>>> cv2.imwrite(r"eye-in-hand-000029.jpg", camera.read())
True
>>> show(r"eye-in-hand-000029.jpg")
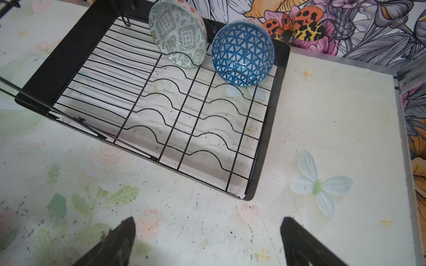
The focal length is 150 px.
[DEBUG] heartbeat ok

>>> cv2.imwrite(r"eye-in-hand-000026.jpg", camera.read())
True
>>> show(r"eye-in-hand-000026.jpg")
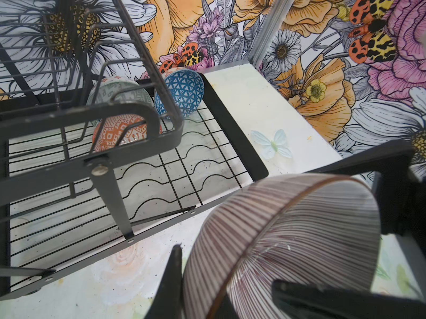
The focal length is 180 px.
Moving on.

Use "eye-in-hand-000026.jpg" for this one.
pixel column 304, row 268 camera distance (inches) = 5.0
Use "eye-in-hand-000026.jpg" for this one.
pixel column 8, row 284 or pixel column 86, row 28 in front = pixel column 8, row 284
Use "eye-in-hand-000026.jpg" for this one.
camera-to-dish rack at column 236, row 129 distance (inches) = 15.2
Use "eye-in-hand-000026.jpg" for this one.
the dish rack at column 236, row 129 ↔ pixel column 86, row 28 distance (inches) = 13.7
